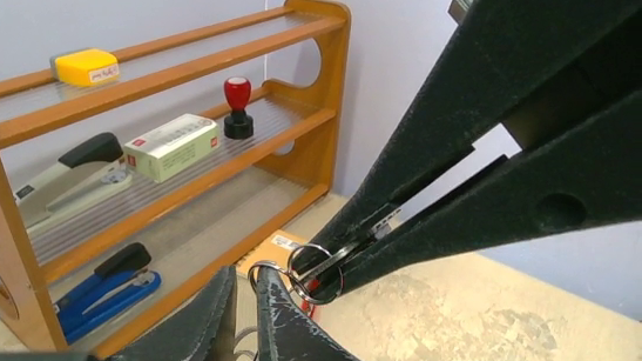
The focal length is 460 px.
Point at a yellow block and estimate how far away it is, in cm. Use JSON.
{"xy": [93, 66], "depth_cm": 39.1}
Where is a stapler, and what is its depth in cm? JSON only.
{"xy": [90, 172], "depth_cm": 47.9}
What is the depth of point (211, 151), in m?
0.583
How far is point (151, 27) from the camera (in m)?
0.620
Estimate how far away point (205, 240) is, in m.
0.679
